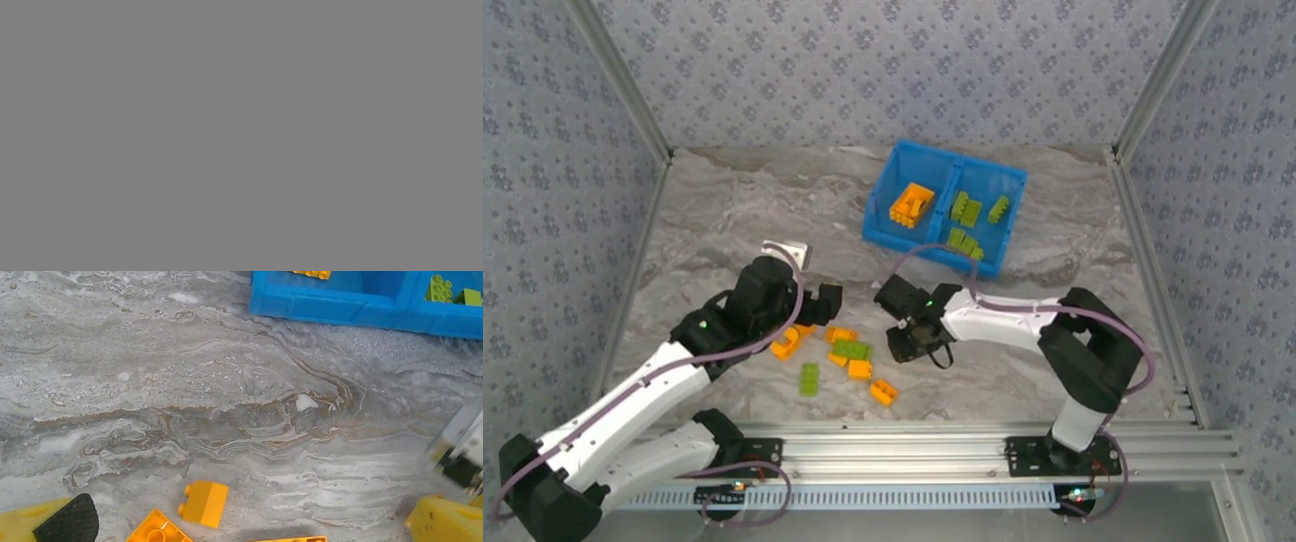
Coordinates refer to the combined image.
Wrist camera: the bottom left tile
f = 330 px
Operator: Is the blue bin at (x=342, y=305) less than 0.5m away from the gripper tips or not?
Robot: yes
